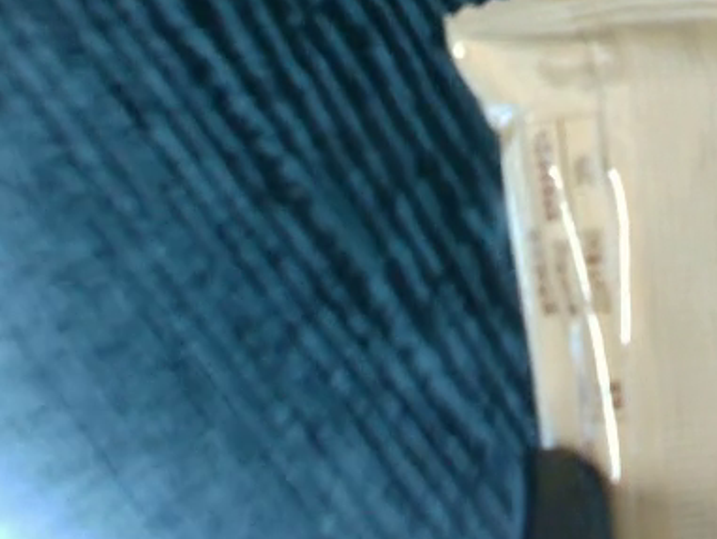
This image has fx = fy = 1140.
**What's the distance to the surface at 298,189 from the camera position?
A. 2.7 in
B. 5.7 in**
B. 5.7 in

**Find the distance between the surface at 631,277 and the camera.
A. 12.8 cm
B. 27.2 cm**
A. 12.8 cm

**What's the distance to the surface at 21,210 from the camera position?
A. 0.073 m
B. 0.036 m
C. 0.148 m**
C. 0.148 m

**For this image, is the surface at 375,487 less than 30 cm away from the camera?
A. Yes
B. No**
A. Yes

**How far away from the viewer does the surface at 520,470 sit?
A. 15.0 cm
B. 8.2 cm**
A. 15.0 cm

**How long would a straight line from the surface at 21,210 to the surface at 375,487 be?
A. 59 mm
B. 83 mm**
A. 59 mm

